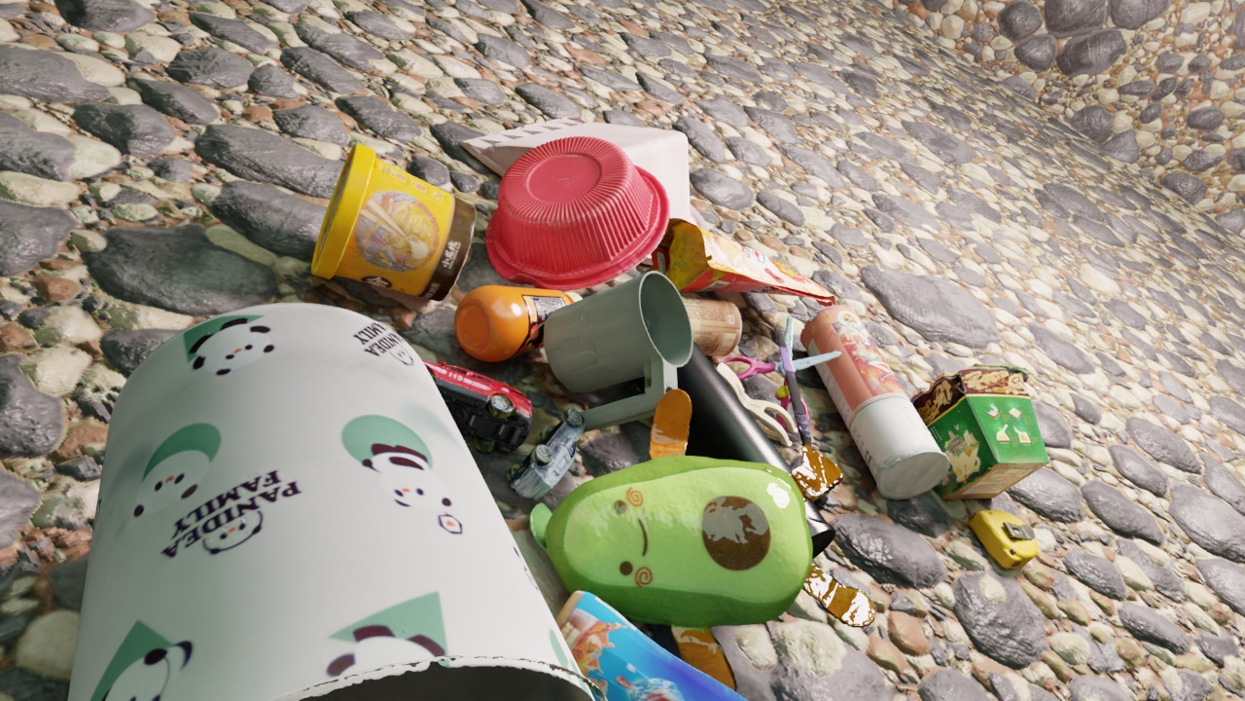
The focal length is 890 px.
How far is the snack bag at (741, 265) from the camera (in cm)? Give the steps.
Opposite edges: (665, 232), (835, 302)
Actual size ~ 19.6 cm
Size in the image = sqrt((835 - 665)**2 + (302 - 232)**2) = 184 px
Depth = focal length * actual size / size in the image = 890 * 19.6 / 184 = 94.8 cm
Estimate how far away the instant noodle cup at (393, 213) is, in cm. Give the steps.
Opposite edges: (327, 207), (468, 254)
Actual size ~ 13.0 cm
Size in the image = sqrt((468 - 327)**2 + (254 - 207)**2) = 149 px
Depth = focal length * actual size / size in the image = 890 * 13.0 / 149 = 77.7 cm
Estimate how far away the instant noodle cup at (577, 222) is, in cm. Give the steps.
Opposite edges: (491, 218), (669, 218)
Actual size ~ 17.8 cm
Size in the image = 669 - 491 = 178 px
Depth = focal length * actual size / size in the image = 890 * 17.8 / 178 = 89.0 cm
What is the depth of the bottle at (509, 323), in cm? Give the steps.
Opposite edges: (469, 291), (579, 299)
Actual size ~ 10.0 cm
Size in the image = sqrt((579 - 469)**2 + (299 - 291)**2) = 110 px
Depth = focal length * actual size / size in the image = 890 * 10.0 / 110 = 80.9 cm
